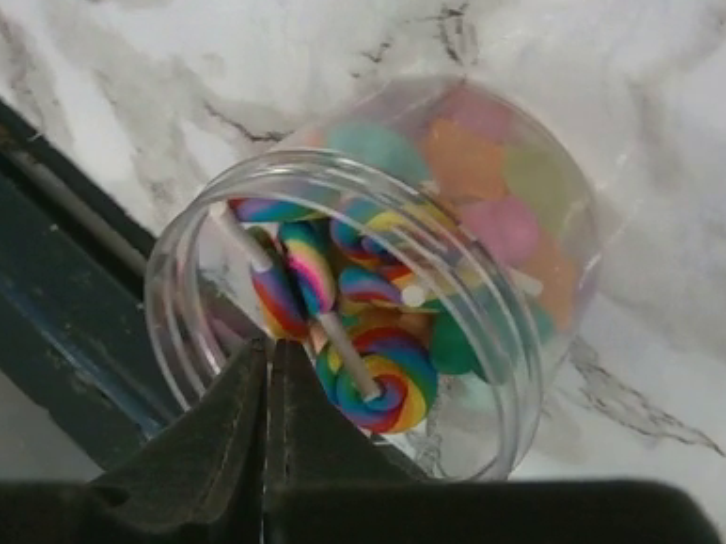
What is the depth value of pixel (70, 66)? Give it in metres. approx. 0.230 m
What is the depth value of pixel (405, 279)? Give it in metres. approx. 0.143 m
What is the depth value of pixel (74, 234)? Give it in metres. approx. 0.281 m
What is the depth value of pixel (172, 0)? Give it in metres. approx. 0.196 m
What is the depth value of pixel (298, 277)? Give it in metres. approx. 0.152 m
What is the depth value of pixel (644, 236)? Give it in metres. approx. 0.164 m
